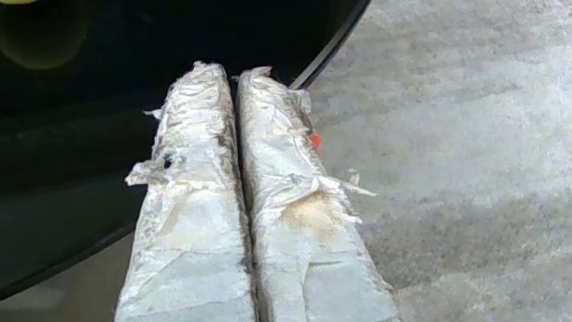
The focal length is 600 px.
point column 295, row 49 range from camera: 0.356 metres
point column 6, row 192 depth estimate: 0.292 metres
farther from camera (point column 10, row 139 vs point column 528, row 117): point column 528, row 117
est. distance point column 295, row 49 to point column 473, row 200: 0.498 metres
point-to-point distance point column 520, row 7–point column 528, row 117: 0.200 metres
